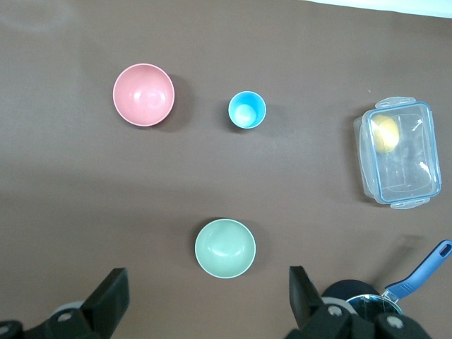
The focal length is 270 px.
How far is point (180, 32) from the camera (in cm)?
63.2
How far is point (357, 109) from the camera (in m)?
0.636
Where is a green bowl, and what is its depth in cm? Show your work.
Location: (224, 245)
Endpoints: (195, 248), (255, 248)
Apparent size = 255 - 195 = 60 px
Physical size ≈ 13.8 cm
Distance from the camera = focal length · physical size / apparent size = 270 · 13.8 / 60 = 62.1 cm
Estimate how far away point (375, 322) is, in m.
0.100
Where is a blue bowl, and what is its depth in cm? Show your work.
Location: (247, 105)
Endpoints: (247, 91), (247, 128)
Apparent size = 128 - 91 = 37 px
Physical size ≈ 8.3 cm
Distance from the camera = focal length · physical size / apparent size = 270 · 8.3 / 37 = 60.6 cm
